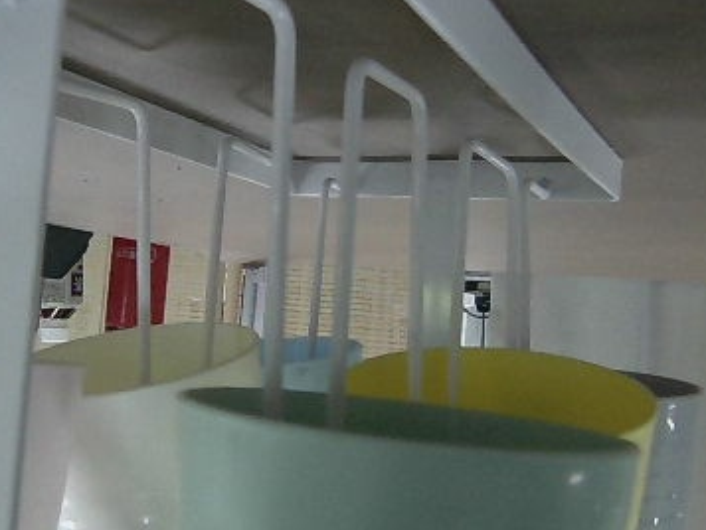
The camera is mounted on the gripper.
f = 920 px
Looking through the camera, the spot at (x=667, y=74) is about 22.0cm away.
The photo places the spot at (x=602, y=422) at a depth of 22.4cm.
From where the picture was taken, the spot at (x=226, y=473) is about 12.9cm away.
